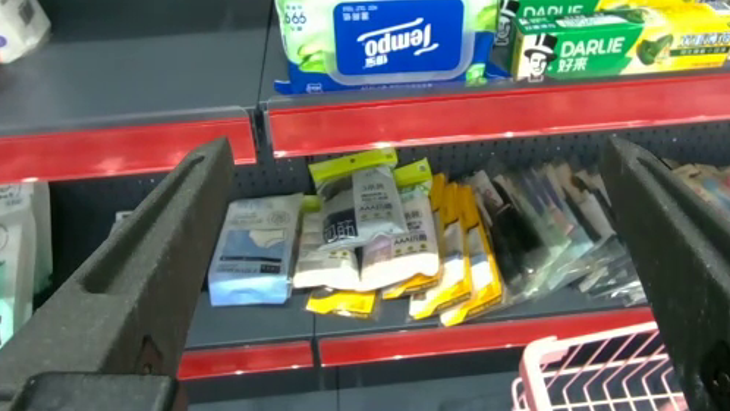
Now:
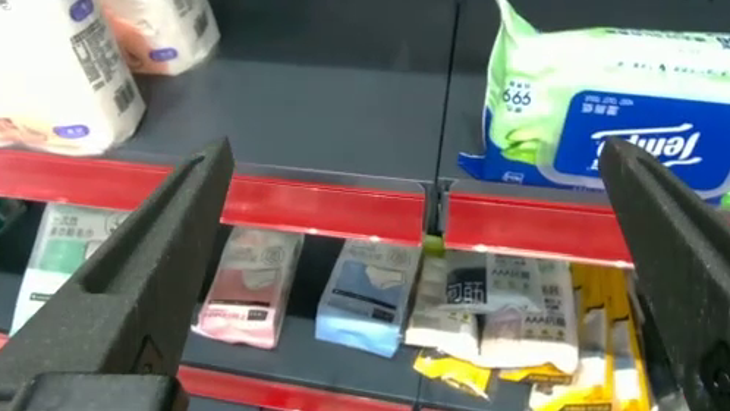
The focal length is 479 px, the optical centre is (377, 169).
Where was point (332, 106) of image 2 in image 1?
[163, 65]
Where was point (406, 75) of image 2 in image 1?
[229, 32]
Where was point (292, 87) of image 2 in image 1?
[126, 55]
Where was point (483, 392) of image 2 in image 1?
[369, 314]
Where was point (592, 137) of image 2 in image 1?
[358, 40]
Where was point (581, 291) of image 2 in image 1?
[439, 212]
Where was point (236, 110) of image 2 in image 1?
[74, 81]
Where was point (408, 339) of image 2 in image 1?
[296, 284]
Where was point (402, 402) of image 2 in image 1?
[301, 340]
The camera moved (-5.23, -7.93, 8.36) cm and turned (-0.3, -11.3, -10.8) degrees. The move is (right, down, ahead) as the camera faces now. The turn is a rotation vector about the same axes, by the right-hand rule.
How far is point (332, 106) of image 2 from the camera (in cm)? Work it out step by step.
In image 1: (163, 65)
Lens distortion: small
Without the rotation = (163, 65) rotated by (0.3, 11.3, 10.8) degrees = (289, 41)
Disparity in y = 41 - 106 = -65 px
Pixels from centre = 41 - 169 = -128 px
Depth = (focal length * move down - pixels from centre * move ahead) / disparity = (479 * (-7.93) - (-128) * 8.36) / (-65) = (-3798.47 - (-1070.08)) / (-65) = -2728.39 / (-65) = 42.0 cm
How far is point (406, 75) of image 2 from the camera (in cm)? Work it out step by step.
In image 1: (229, 32)
Lens distortion: small
Without the rotation = (229, 32) rotated by (0.3, 11.3, 10.8) degrees = (354, 18)
Disparity in y = 18 - 75 = -57 px
Pixels from centre = 18 - 169 = -151 px
Depth = (focal length * move down - pixels from centre * move ahead) / disparity = (479 * (-7.93) - (-151) * 8.36) / (-57) = (-3798.47 - (-1262.36)) / (-57) = -2536.11 / (-57) = 44.5 cm
